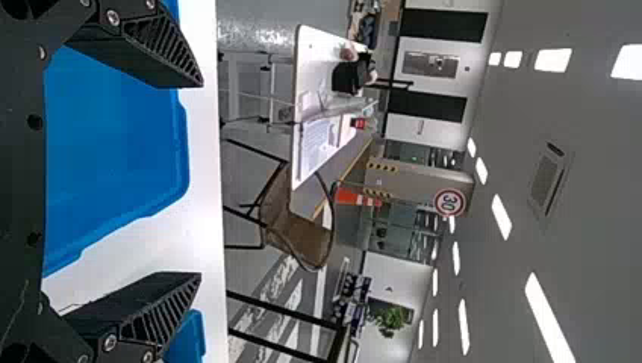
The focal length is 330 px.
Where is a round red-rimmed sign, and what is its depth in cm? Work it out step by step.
Position in the image: (448, 200)
Edge pixels: (435, 202), (465, 202)
Apparent span = 465 - 435 = 30 px
Physical span ≈ 42.9 cm
Distance from the camera = focal length × physical span / apparent span = 330 × 42.9 / 30 = 471.9 cm
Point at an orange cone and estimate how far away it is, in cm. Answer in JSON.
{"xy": [349, 198], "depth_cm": 513.0}
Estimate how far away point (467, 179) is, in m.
7.827
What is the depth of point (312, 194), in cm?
450.7
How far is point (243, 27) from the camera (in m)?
2.000
